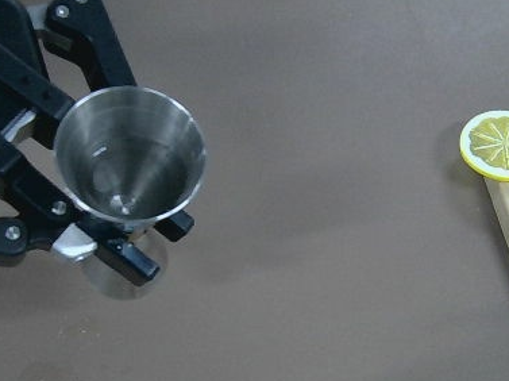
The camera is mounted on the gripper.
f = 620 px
### Could you estimate how far the cup @ (x=130, y=150) is from the camera? (Unit: millimetres) A rough figure will do. Answer in JSON.
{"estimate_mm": 229}

### Any idea how wide the cup @ (x=130, y=150) is? (Unit: millimetres) A rough figure will do. Answer in JSON.
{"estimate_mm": 48}

